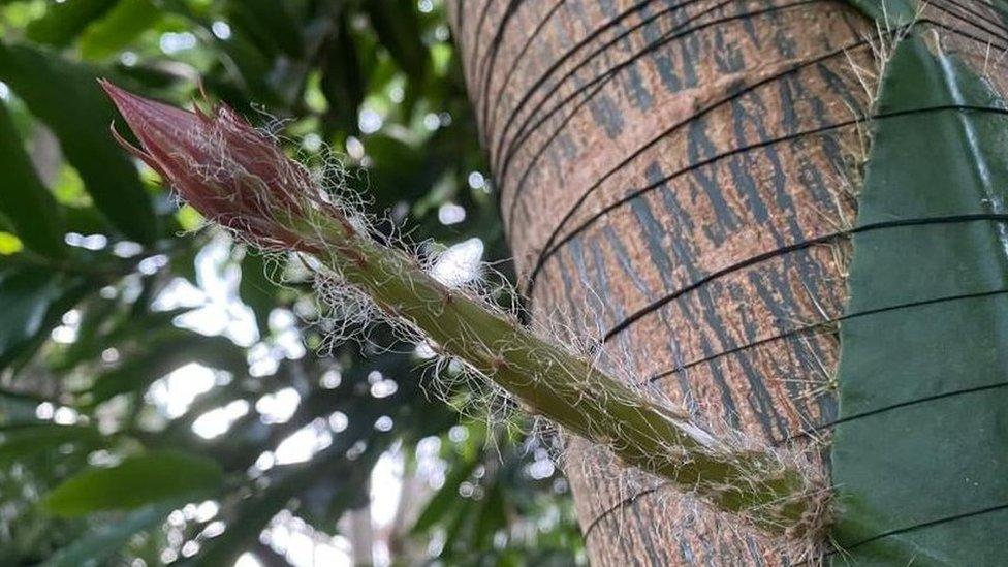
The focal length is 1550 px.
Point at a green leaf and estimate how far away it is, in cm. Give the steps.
Location: (135, 483)
Edge pixels: (42, 500), (220, 469)
Size in pixels = sqrt((220 - 42)**2 + (500 - 469)**2) = 181 px
Physical size ~ 15.0 cm
Depth = focal length * physical size / size in pixels = 1550 * 15.0 / 181 = 128.5 cm
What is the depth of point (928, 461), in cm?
72.8
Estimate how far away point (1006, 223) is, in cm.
77.1
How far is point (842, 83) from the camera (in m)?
0.851
